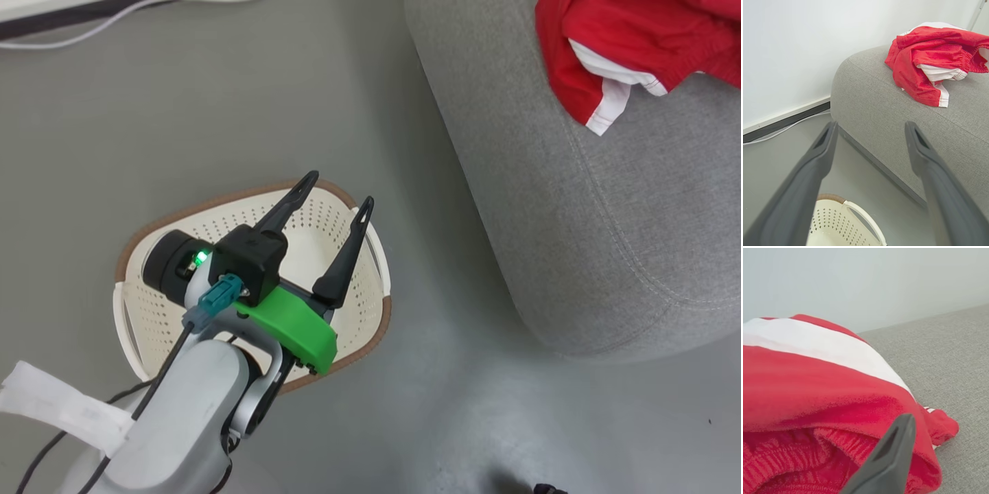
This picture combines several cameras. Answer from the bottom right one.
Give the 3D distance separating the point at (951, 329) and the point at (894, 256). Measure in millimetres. 209 millimetres.
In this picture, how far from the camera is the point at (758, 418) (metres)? 0.162 metres.
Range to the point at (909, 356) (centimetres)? 33.3 centimetres.
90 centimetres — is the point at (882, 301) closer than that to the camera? Yes.
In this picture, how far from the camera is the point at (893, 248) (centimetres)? 51.2 centimetres.
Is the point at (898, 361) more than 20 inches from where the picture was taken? No.
